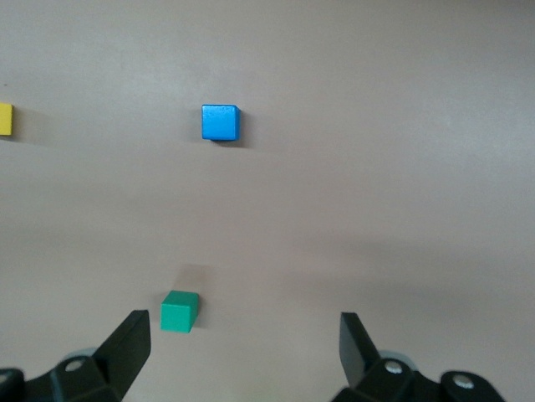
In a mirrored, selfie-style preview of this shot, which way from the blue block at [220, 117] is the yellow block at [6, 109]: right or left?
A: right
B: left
A: right

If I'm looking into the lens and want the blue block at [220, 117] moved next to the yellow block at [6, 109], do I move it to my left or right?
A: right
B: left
A: right

